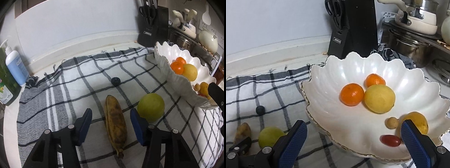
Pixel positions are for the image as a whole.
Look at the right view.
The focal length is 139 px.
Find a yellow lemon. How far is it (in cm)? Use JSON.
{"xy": [380, 99], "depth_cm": 24.6}
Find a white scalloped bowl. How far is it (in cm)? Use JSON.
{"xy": [329, 90], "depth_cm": 29.1}
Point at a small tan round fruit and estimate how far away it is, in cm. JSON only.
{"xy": [392, 122], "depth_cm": 23.6}
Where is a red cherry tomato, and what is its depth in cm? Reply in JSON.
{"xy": [390, 140], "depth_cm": 20.2}
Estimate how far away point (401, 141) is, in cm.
20.9
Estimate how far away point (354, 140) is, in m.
0.215
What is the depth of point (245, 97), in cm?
25.6
